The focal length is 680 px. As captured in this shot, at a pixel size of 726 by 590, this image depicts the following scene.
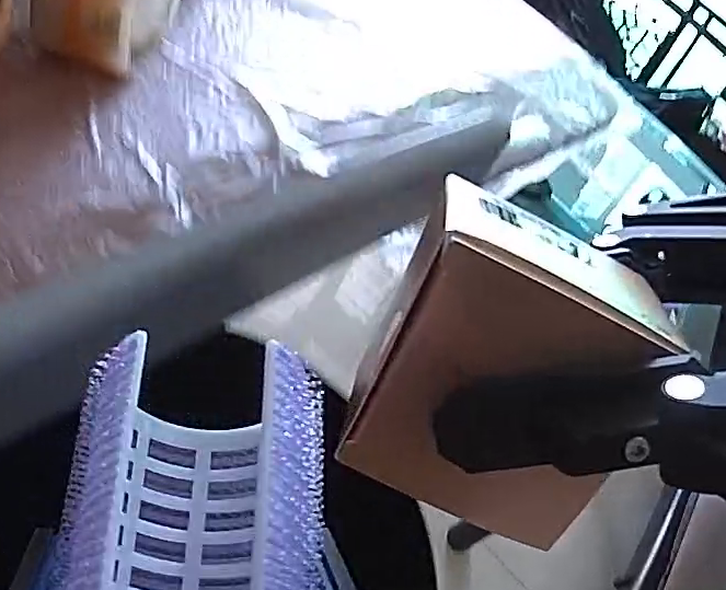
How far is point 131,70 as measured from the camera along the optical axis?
0.691 feet

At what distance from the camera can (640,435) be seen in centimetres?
13.6

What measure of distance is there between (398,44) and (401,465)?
0.659 ft

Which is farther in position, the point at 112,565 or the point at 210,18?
the point at 210,18

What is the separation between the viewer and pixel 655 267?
194 mm

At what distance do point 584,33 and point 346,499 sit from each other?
1993 mm

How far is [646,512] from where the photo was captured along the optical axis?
4.014 ft

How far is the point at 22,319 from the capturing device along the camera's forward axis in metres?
0.133

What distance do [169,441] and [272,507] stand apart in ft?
0.063

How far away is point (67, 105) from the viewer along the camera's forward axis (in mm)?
189

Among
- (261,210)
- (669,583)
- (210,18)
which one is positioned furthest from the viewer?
(669,583)

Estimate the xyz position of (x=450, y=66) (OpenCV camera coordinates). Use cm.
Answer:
(4.6, -10.8, 30.6)

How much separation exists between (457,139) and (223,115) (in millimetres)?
96

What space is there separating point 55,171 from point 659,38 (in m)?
2.242

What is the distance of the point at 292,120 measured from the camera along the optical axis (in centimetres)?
22.4

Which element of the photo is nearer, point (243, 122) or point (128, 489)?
point (128, 489)

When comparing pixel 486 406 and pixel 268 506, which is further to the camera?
pixel 486 406

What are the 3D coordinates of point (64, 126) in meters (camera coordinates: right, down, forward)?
(-0.085, -0.053, 0.182)

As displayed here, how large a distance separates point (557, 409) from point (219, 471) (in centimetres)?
8.8

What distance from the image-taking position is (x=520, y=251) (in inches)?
6.01

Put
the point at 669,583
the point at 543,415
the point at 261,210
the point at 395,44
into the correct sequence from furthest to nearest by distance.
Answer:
1. the point at 669,583
2. the point at 395,44
3. the point at 261,210
4. the point at 543,415

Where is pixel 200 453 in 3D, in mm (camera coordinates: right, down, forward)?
(-24, 24, 98)

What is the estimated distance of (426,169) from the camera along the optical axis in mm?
241
